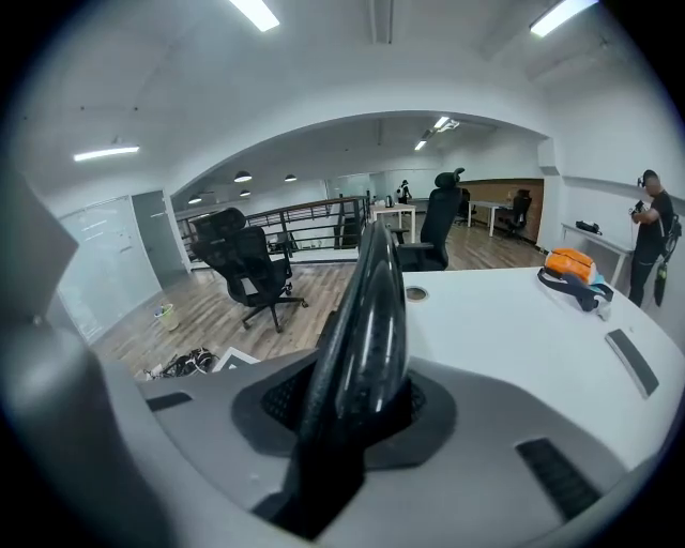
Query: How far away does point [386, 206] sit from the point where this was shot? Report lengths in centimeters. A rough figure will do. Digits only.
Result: 299
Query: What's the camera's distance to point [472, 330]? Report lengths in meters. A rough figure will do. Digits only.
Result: 0.25
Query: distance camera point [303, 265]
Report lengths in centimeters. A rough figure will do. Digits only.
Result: 280
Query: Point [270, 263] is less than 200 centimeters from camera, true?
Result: yes
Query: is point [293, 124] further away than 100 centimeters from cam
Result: yes
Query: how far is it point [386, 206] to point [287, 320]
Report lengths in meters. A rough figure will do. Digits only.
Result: 2.69
